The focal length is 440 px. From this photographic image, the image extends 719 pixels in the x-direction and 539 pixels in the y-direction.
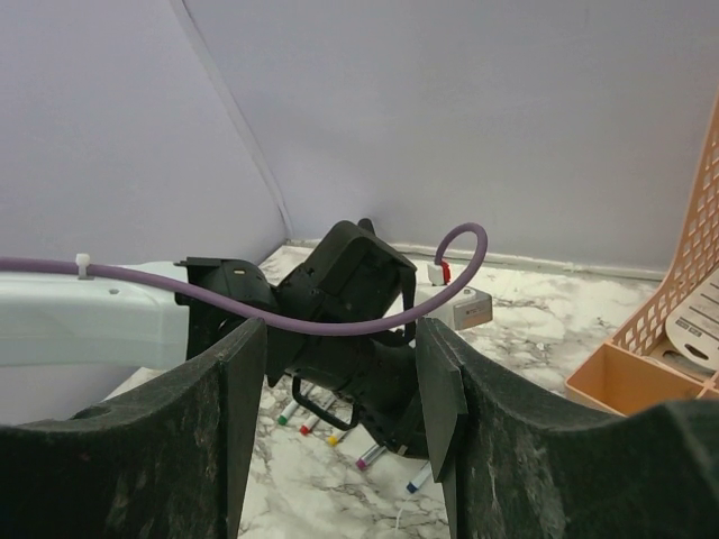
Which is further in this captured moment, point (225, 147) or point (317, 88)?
point (225, 147)

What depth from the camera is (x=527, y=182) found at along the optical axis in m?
0.622

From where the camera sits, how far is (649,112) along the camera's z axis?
489 mm

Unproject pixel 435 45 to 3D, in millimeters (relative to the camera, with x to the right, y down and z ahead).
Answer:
(97, -297, 576)

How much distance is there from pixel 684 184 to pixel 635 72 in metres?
0.147

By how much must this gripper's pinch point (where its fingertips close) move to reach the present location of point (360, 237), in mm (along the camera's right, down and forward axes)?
(6, -42, 161)

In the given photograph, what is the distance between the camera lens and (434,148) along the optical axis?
67.2 cm

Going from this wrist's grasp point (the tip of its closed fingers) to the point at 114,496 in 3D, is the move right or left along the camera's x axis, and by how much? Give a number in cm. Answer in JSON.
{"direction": "left", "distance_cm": 2.6}

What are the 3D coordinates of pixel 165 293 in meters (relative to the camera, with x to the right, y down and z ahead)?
(-0.119, 0.013, 0.269)

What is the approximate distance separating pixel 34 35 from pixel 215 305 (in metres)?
0.601

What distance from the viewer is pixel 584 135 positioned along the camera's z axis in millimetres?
542

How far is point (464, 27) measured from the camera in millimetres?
543

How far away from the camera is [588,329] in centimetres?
53.5

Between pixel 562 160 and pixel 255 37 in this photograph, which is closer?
pixel 562 160

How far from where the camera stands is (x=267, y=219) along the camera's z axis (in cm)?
96.7

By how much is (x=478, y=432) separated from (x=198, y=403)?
52mm

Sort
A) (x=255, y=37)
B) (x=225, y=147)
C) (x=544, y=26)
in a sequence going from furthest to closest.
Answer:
(x=225, y=147), (x=255, y=37), (x=544, y=26)

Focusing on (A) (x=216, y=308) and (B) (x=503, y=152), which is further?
(B) (x=503, y=152)

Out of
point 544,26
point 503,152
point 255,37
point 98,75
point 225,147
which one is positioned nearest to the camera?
point 544,26

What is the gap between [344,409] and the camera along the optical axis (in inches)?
21.42

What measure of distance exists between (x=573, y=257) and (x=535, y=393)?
63.7 cm

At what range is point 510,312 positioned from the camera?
0.598 meters

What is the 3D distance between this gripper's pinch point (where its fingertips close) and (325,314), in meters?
0.167

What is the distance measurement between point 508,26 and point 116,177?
0.617 m

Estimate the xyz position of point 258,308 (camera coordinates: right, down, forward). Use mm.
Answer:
(-66, 23, 283)

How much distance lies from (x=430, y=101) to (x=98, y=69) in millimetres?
510

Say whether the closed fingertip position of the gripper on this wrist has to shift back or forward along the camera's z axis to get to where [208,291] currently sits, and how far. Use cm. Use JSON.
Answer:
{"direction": "forward", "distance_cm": 12.0}
